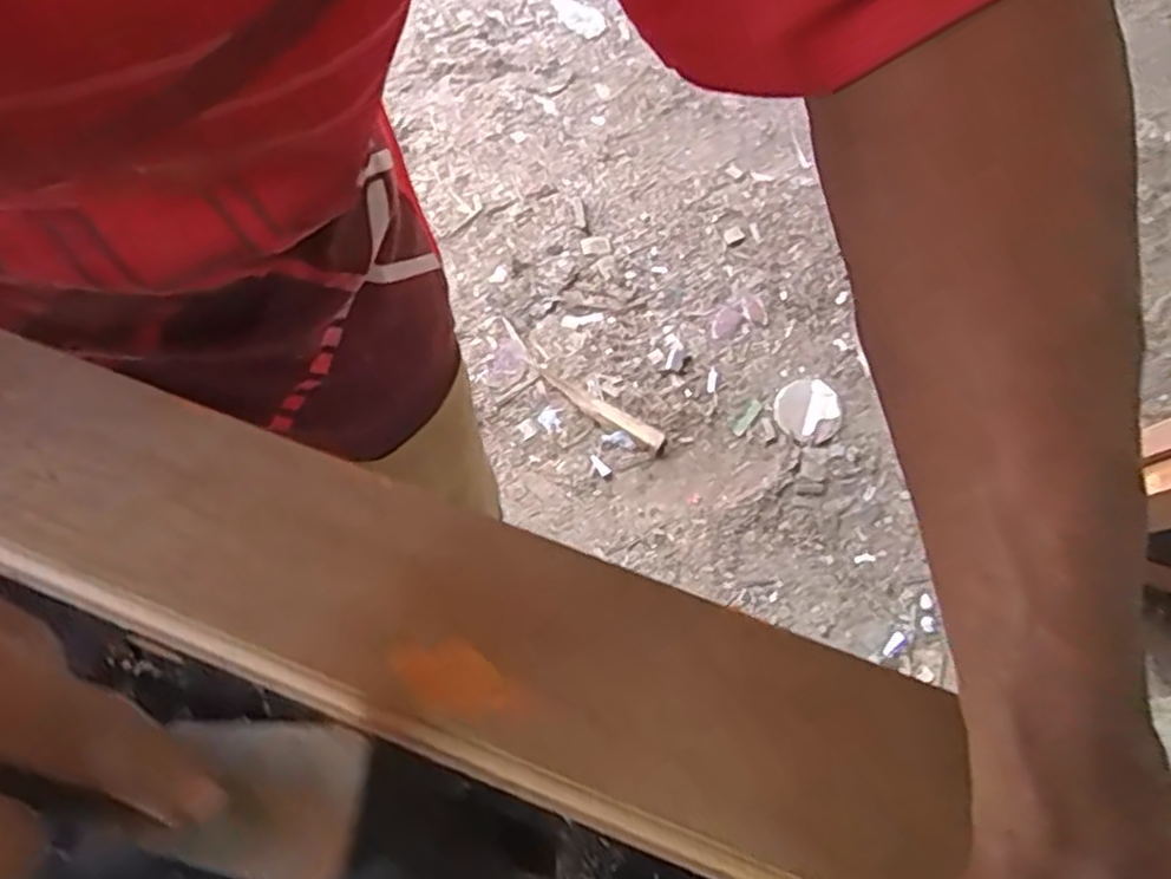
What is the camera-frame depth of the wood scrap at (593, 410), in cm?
122.5
